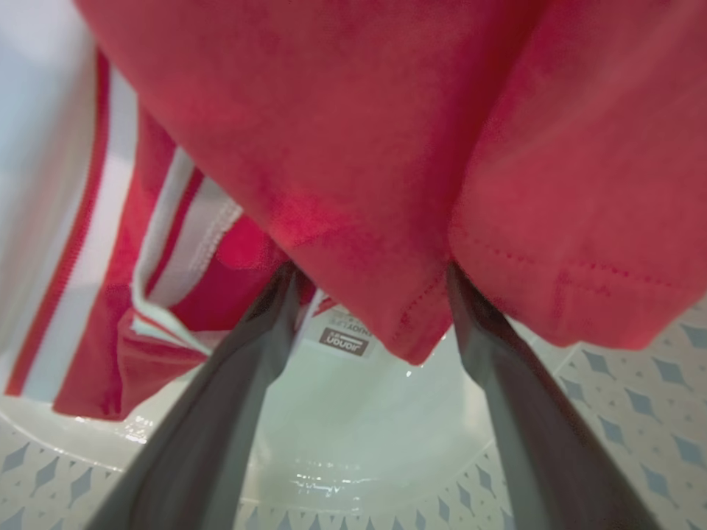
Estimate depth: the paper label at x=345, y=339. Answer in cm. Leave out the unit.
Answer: 13.9
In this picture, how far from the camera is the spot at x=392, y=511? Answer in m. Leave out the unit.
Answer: 0.162
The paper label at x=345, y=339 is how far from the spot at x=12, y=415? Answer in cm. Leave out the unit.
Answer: 11.0
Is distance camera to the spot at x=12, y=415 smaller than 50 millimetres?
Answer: No.
